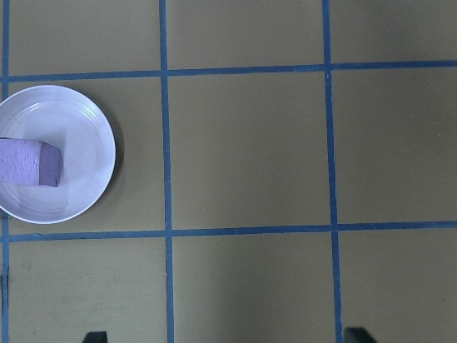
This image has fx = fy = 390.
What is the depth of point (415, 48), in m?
0.57
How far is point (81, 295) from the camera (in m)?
0.56
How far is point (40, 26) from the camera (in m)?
0.58
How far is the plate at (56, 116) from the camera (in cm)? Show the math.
Physical size: about 20.0 cm
Edge pixels: (46, 85), (46, 223)
Size in the image = 223 - 85 = 138 px
Depth = focal length * physical size / size in the image = 390 * 20.0 / 138 = 56.5 cm
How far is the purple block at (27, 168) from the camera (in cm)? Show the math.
Physical size: about 5.8 cm
Edge pixels: (26, 184), (30, 140)
Size in the image = sqrt((30 - 26)^2 + (184 - 140)^2) = 44 px
Depth = focal length * physical size / size in the image = 390 * 5.8 / 44 = 51.4 cm
